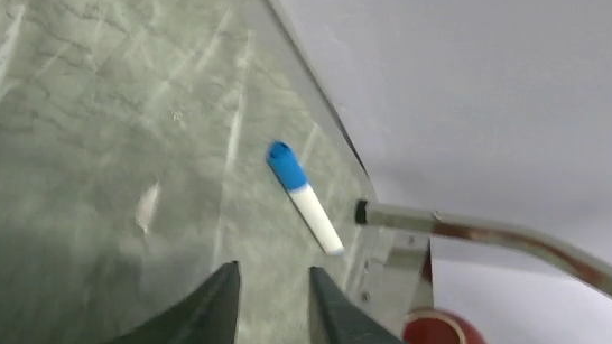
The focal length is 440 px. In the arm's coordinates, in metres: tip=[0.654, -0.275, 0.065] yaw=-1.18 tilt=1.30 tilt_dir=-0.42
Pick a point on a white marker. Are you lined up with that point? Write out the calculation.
White marker: pixel (284, 163)
Where the gripper would land if lowered straight down: (180, 263)
Gap right in the picture ~ 0.071 m
Gap up in the picture ~ 0.036 m
Picture right, in the arm's axes = (cos(yaw), sin(yaw)) = (cos(-1.18), sin(-1.18)) = (0.381, -0.925)
Picture up, in the arm's axes = (-sin(yaw), cos(yaw)) = (0.925, 0.381)
Move = gap right * picture right + gap up * picture up = 0.071 * (0.381, -0.925) + 0.036 * (0.925, 0.381) = (0.060, -0.052) m
New position = tip + move = (0.654, -0.275) + (0.060, -0.052) = (0.714, -0.327) m
Distance to move = sqrt(0.060**2 + (-0.052)**2) = 0.079 m
Lined up (within 0.02 m)? 0.079 >= 0.02, so no
